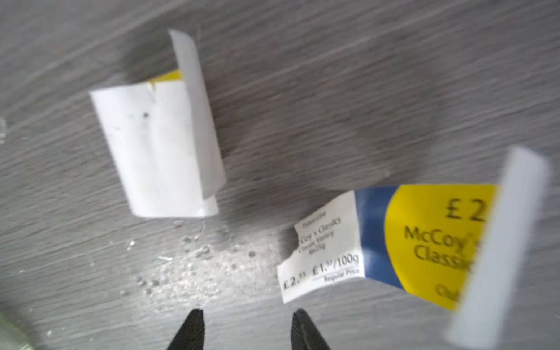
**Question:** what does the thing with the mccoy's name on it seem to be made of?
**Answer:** it looks like it's made of paper or thin card.

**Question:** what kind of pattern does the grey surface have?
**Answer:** it has a streaky, wood-grain look.

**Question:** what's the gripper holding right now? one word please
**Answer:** nothing

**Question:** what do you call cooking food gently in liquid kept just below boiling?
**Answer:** simmering

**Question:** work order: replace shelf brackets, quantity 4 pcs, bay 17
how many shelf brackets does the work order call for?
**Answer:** 4 pcs

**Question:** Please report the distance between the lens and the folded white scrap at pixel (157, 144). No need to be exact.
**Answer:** Looking through the camera, the folded white scrap at pixel (157, 144) is about 3 inches away.

